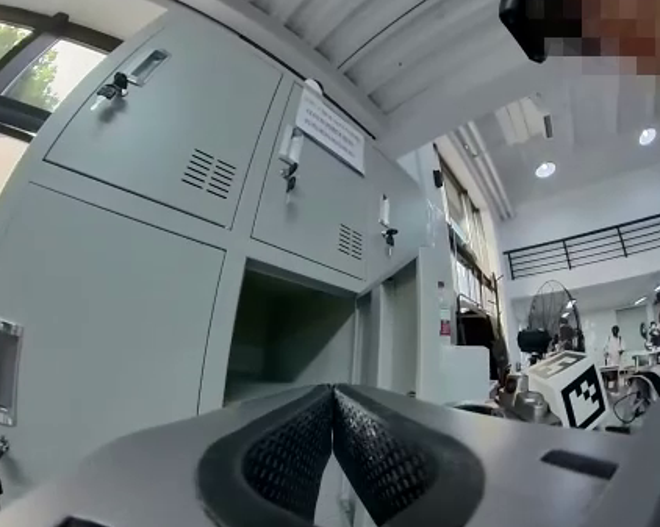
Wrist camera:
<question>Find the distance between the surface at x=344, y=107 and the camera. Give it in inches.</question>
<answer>Approximately 56.1 inches.</answer>
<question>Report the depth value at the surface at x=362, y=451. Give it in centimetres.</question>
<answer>About 7.9 centimetres from the camera.</answer>
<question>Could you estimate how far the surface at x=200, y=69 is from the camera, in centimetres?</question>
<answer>Depth: 32.0 centimetres.</answer>
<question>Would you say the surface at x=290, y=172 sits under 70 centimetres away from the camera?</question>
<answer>Yes.</answer>
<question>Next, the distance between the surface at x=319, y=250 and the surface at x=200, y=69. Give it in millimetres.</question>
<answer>Straight line: 398 millimetres.</answer>
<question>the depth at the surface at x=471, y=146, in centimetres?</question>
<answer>Somewhere near 403.5 centimetres.</answer>
